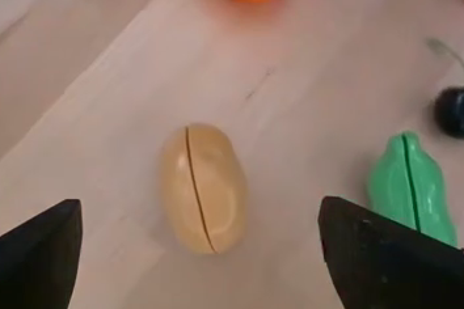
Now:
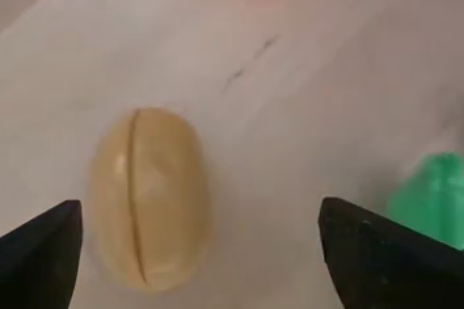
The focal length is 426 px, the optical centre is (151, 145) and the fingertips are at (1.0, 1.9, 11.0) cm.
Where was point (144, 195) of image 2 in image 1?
[202, 182]
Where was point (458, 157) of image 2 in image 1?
[415, 133]
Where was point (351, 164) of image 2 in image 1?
[341, 148]
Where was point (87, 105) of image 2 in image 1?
[144, 128]
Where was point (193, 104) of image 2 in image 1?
[221, 119]
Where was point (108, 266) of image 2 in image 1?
[180, 239]
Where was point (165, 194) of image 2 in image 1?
[217, 180]
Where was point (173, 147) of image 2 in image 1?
[217, 148]
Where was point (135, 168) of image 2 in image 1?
[193, 165]
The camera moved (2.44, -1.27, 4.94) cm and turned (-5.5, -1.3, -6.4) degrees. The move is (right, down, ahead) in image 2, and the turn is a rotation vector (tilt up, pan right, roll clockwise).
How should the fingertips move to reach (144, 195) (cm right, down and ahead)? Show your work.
In image 1: (202, 182)
Lens distortion: small
Corrected for the turn = (202, 182) rotated by (5.5, 1.3, 6.4) degrees = (209, 147)
Shift in x = 209 − 144 = 65 px
Pixels from centre = 209 − 151 = 58 px
Depth = (focal length × move right − pixels from centre × move ahead) / shift = (426 × 2.44 − 58 × 4.94) / 65 = (1039.44 − 286.52) / 65 = 752.92 / 65 = 11.6 cm
Right of the camera = (x − centre x) × depth / focal length = (144 − 151) × 11.6 / 426 = -0.2 cm
Down from the camera = (y − centre y) × depth / focal length = (195 − 145) × 11.6 / 426 = 1.4 cm
Offset = (right, down, depth) − fingertips = (-0.2, 1.4, 11.6) − (1.0, 1.9, 11.0) = (-1.2, -0.5, 0.6) cm
Is that point where the fingertips would close? maybe
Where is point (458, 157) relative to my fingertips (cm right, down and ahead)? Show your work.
In image 1: (415, 133)
Lens distortion: small
Corrected for the turn = (415, 133) rotated by (5.5, 1.3, 6.4) degrees = (432, 122)
Shift in y = 122 − 157 = -35 px
Pixels from centre = 122 − 145 = -23 px
Depth = (focal length × move down − pixels from centre × move ahead) / shift = (426 × (-1.27) − (-23) × 4.94) / (-35) = (-541.02 − (-113.62)) / (-35) = -427.4 / (-35) = 12.2 cm
Right of the camera = (x − centre x) × depth / focal length = (458 − 151) × 12.2 / 426 = 8.8 cm
Down from the camera = (y − centre y) × depth / focal length = (157 − 145) × 12.2 / 426 = 0.3 cm
Offset = (right, down, depth) − fingertips = (8.8, 0.3, 12.2) − (1.0, 1.9, 11.0) = (7.8, -1.6, 1.2) cm
Is that point where the fingertips would close? no
